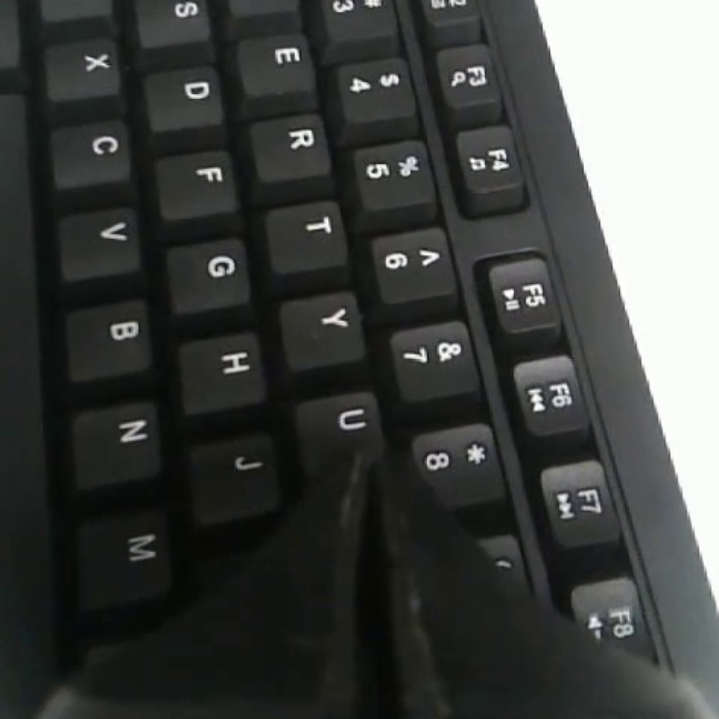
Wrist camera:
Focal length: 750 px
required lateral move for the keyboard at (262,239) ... Left.
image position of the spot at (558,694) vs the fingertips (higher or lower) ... Lower.
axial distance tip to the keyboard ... 3.9cm.
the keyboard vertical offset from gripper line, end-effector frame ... Up 4.1cm.
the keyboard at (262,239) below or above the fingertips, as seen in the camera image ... Above.
